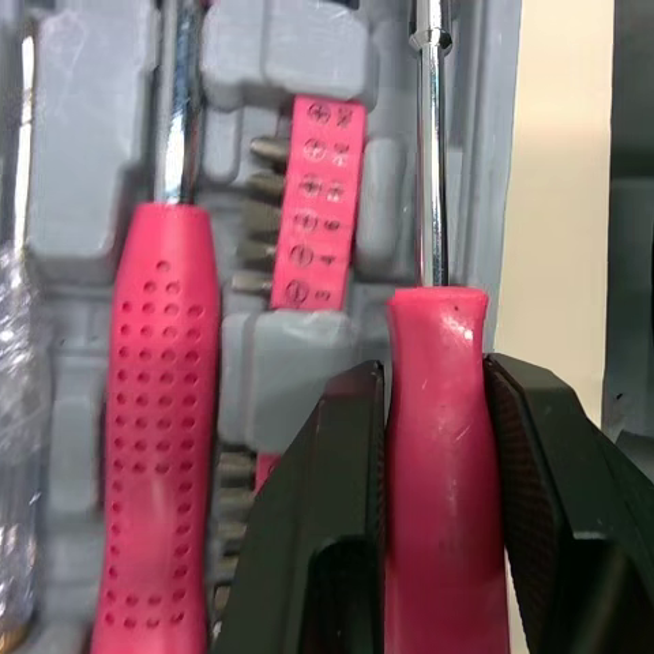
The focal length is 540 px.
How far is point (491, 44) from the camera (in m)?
0.121
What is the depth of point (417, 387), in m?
0.086
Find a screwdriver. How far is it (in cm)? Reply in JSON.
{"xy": [166, 289], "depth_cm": 11.2}
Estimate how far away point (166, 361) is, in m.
0.112
